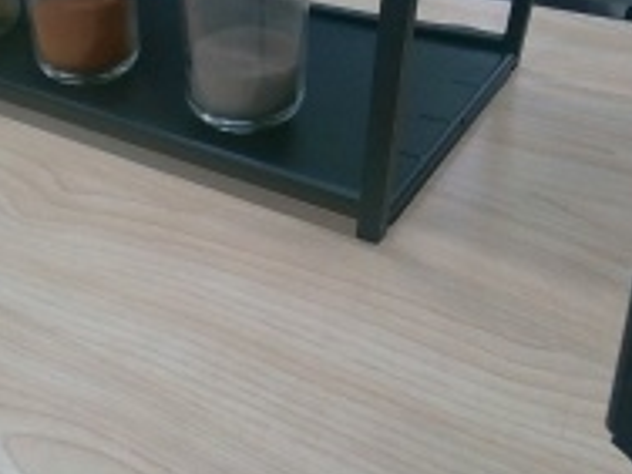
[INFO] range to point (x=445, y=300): 30.4 centimetres
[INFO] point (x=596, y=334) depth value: 29.3 centimetres
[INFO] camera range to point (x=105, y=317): 28.0 centimetres
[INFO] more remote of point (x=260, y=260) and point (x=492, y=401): point (x=260, y=260)
